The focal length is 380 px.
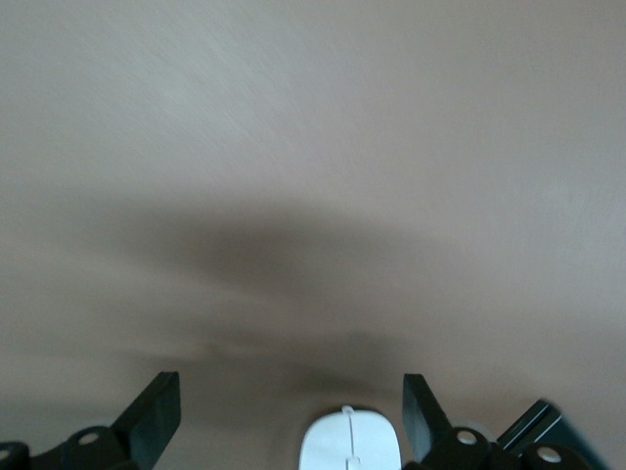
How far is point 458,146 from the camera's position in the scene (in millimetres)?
196

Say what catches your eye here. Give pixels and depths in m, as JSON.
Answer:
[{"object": "mouse", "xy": [349, 441], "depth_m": 0.213}]

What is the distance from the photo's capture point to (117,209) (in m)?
0.17

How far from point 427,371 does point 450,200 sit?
0.10 meters

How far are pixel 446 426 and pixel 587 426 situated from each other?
212 millimetres

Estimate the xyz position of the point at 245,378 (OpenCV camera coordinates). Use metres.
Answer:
(-0.038, 0.074, 0.202)

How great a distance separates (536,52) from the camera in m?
0.19

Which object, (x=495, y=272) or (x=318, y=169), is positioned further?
(x=495, y=272)

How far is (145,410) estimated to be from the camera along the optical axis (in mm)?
122

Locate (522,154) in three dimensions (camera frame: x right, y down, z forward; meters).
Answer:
(0.112, -0.046, 0.203)

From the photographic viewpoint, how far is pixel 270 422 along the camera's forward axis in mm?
211

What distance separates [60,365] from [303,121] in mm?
167

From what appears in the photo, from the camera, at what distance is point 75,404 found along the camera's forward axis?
7.44 inches

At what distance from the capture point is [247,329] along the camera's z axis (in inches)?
7.75

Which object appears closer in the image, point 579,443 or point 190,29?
point 190,29

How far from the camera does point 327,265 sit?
0.20 m

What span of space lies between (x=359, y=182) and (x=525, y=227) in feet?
0.33

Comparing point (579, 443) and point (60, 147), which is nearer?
point (60, 147)
